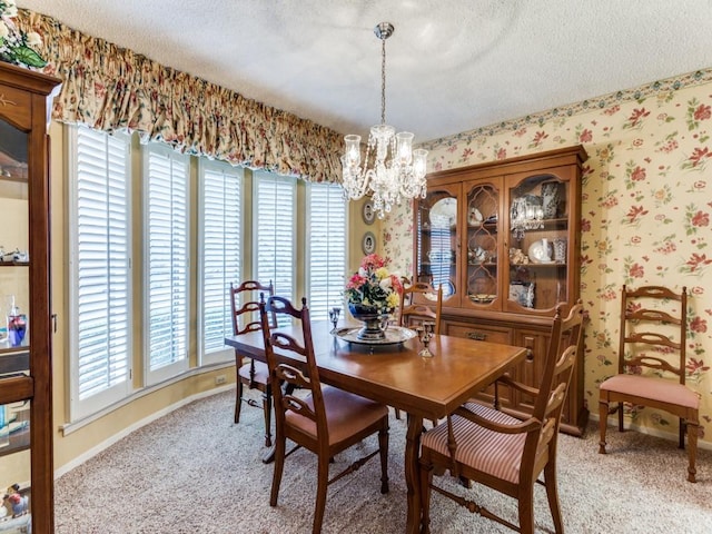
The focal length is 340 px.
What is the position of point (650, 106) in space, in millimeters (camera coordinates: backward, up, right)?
(-2566, 1207, 2209)

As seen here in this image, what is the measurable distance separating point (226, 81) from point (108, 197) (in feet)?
4.03

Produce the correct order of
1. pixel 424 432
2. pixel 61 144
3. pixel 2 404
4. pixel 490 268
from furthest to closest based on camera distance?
1. pixel 490 268
2. pixel 61 144
3. pixel 424 432
4. pixel 2 404

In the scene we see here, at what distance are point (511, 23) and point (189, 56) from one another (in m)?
2.04

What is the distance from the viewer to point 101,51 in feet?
7.05

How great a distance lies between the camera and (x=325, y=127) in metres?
3.53

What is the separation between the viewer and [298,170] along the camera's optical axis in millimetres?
3281

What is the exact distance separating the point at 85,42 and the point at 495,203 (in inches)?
124

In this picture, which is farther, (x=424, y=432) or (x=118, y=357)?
(x=118, y=357)

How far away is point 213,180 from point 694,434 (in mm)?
3847

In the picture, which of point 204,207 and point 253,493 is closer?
point 253,493

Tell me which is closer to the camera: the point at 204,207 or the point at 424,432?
the point at 424,432

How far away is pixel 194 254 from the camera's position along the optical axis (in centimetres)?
298

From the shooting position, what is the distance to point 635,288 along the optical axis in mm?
2631

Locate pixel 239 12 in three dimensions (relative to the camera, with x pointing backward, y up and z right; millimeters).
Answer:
(-1879, 1397, -639)

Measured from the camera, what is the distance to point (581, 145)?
8.73 feet

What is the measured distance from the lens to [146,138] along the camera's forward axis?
2.36m

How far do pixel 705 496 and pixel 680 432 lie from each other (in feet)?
2.01

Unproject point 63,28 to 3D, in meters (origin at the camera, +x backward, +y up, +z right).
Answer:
(-2.00, 1.40, -1.71)

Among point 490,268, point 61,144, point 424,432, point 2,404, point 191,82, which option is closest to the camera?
point 2,404

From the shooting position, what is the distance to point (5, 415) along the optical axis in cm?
125

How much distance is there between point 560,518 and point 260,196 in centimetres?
317

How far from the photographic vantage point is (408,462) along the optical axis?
150 centimetres
